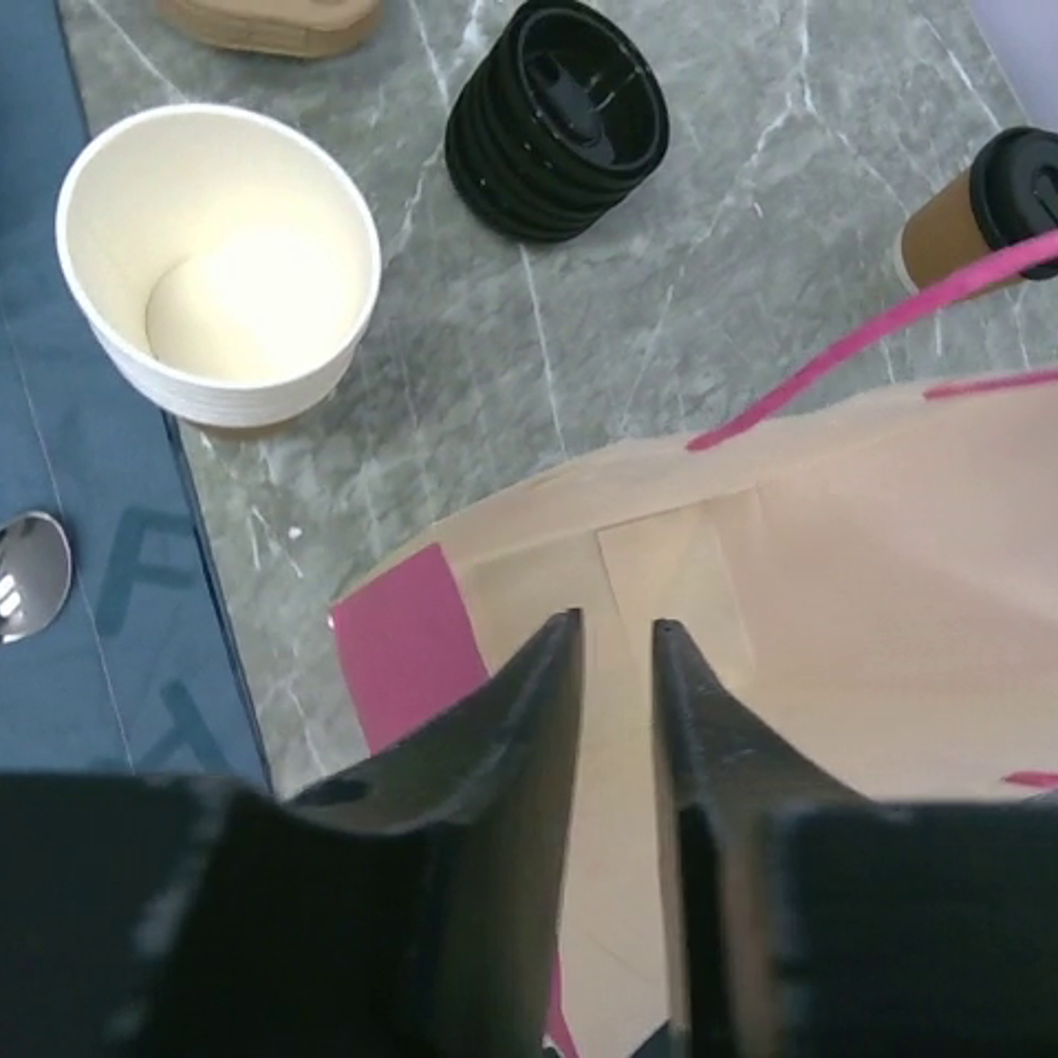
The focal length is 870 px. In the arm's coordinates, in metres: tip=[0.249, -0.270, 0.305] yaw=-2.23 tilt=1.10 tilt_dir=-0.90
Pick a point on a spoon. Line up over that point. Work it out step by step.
Spoon: at (14, 589)
Spot straight below the gripper: (385, 663)
Error right in the picture: about -0.147 m
Error up in the picture: about 0.026 m
Picture right, in the arm's axes = (cos(yaw), sin(yaw)) = (cos(-2.23), sin(-2.23)) = (-0.612, -0.790)
Picture up, in the arm's axes = (-sin(yaw), cos(yaw)) = (0.790, -0.612)
Move = error right * picture right + error up * picture up = -0.147 * (-0.612, -0.790) + 0.026 * (0.790, -0.612) = (0.111, 0.100) m
Target = tip + move = (0.249, -0.270) + (0.111, 0.100) = (0.360, -0.170) m
Length of the move = sqrt(0.111^2 + 0.100^2) = 0.149 m
Lined up already (within 0.02 m)? 0.149 >= 0.02, so no
